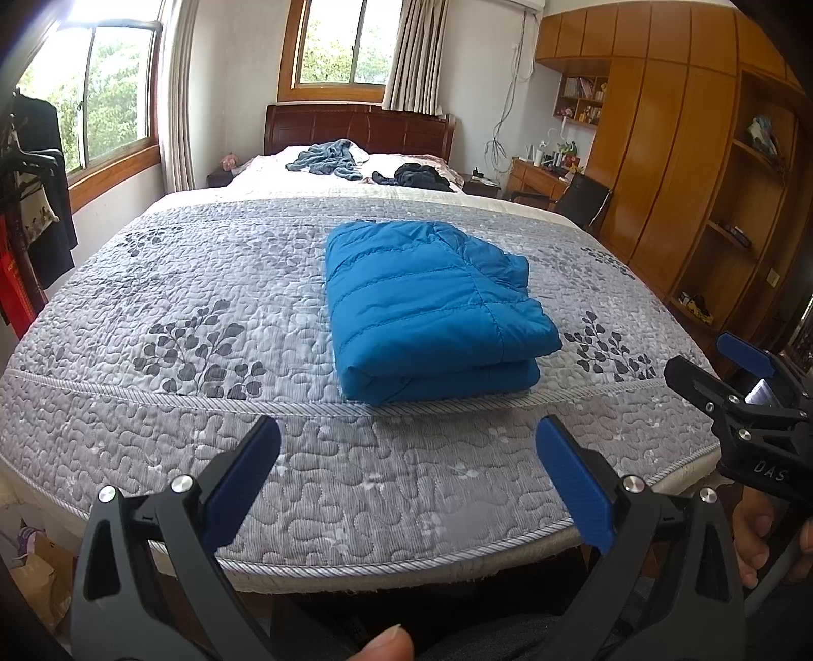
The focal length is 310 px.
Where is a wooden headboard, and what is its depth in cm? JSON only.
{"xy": [379, 131], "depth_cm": 245.9}
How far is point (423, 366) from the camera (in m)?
0.281
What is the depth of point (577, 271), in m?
0.658
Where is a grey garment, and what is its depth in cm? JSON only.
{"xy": [331, 157], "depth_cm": 216.9}
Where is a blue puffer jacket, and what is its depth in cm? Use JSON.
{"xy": [433, 313], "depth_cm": 29.2}
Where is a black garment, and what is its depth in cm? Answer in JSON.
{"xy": [413, 175], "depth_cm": 102.7}
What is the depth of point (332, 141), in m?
2.451
